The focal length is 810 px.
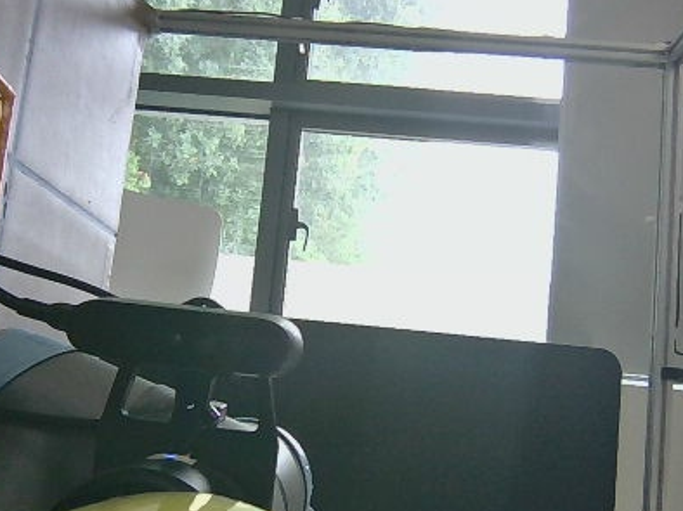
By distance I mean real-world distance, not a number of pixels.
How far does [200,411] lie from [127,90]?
115.1 centimetres

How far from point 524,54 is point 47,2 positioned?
2.468 feet

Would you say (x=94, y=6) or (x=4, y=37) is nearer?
(x=4, y=37)

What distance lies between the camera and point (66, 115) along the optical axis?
3.747 ft

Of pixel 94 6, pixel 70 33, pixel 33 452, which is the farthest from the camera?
pixel 94 6

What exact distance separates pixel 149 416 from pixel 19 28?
0.781 meters

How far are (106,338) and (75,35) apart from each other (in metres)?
0.930

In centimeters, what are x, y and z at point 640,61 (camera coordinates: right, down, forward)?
(49.6, -32.1, 136.1)

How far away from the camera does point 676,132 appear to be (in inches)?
52.21

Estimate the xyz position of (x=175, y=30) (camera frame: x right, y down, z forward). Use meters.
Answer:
(-0.289, -0.393, 1.435)

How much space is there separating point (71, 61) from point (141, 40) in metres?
0.314

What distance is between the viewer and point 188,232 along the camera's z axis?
250.5 cm

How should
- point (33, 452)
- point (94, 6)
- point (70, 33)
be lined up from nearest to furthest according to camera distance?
point (33, 452) < point (70, 33) < point (94, 6)

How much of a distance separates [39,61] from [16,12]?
8.2 centimetres

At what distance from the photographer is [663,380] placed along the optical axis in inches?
49.18

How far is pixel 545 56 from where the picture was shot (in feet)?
4.488

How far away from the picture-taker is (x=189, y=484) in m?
0.298

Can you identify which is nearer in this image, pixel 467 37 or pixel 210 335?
pixel 210 335

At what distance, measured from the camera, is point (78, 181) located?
120.3 centimetres

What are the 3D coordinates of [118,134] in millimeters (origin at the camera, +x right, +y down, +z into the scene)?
(-372, -202, 1362)

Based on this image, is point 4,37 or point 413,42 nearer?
point 4,37

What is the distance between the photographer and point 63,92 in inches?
44.23

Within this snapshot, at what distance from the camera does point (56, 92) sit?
1.097 m
